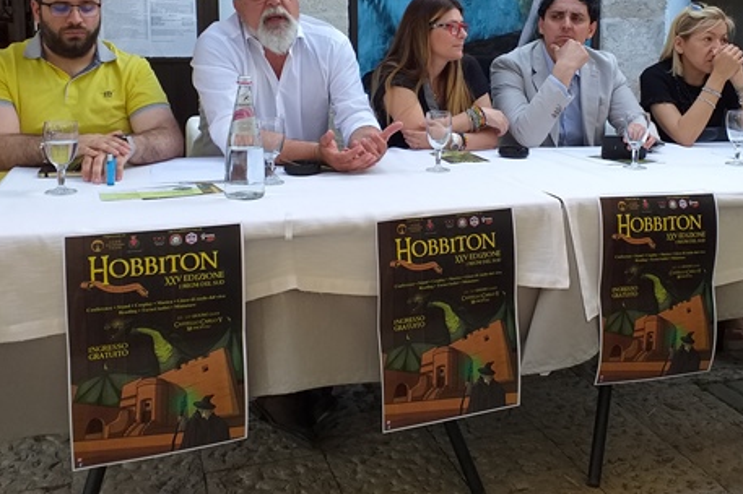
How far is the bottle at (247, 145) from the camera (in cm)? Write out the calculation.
Edges: (245, 76), (244, 199)
Actual size ≈ 28.3 cm
Size in the image = √((245 − 244)² + (199 − 76)²) = 123 px
Focal length ≈ 810 px
Distance from the camera = focal length × actual size ÷ size in the image = 810 × 28.3 ÷ 123 = 186.4 cm
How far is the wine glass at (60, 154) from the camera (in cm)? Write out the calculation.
Edges: (61, 121), (56, 196)
Actual size ≈ 17.5 cm
Size in the image = √((61 − 56)² + (196 − 121)²) = 75 px
Distance from the camera = focal length × actual size ÷ size in the image = 810 × 17.5 ÷ 75 = 189.0 cm
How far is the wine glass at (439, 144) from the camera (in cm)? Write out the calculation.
Edges: (438, 110), (438, 172)
Actual size ≈ 17.4 cm
Size in the image = 172 − 110 = 62 px
Distance from the camera = focal length × actual size ÷ size in the image = 810 × 17.4 ÷ 62 = 227.3 cm
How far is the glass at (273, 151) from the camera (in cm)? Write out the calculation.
Edges: (270, 118), (276, 185)
Actual size ≈ 16.9 cm
Size in the image = √((276 − 270)² + (185 − 118)²) = 67 px
Distance from the camera = focal length × actual size ÷ size in the image = 810 × 16.9 ÷ 67 = 204.3 cm
